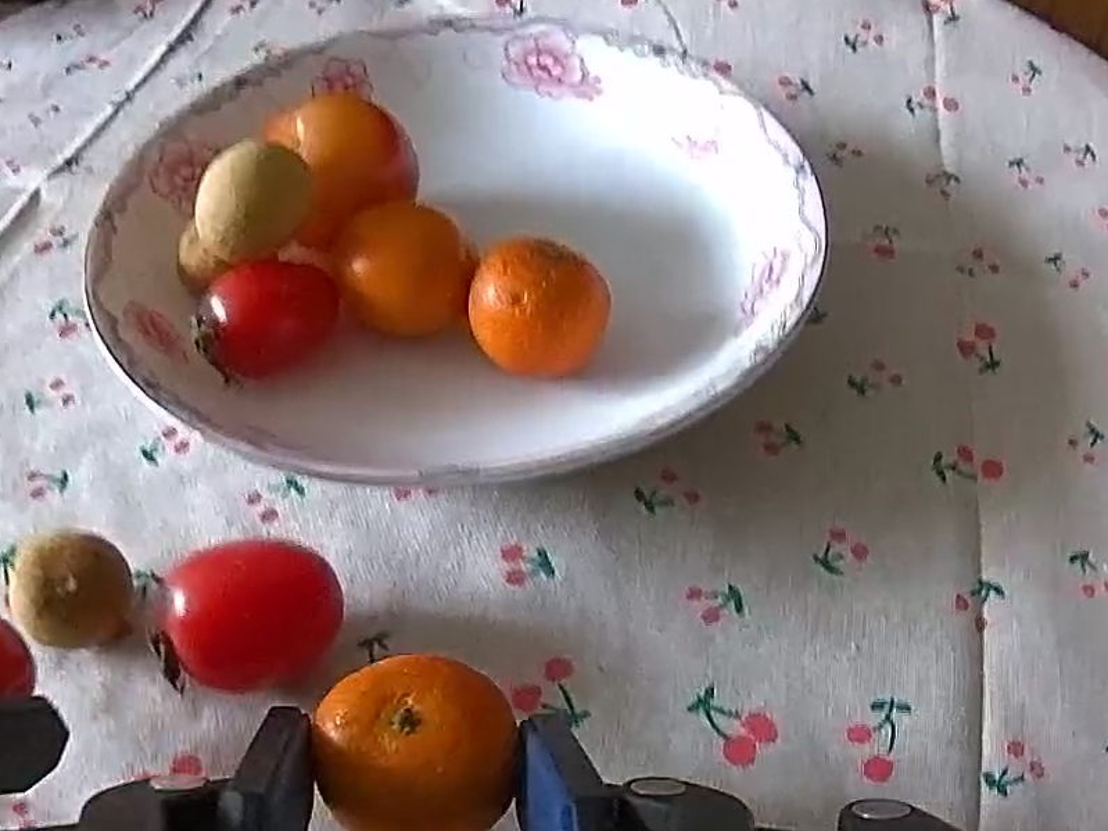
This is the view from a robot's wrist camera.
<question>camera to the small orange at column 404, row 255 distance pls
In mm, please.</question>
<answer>approximately 234 mm</answer>
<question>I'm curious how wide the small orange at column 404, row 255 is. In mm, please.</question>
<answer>approximately 33 mm</answer>
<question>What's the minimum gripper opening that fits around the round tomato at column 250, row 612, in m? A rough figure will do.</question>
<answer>approximately 0.03 m</answer>
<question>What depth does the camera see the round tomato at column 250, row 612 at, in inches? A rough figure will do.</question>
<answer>approximately 8 in</answer>
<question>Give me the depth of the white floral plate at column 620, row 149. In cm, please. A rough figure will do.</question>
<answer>approximately 29 cm</answer>
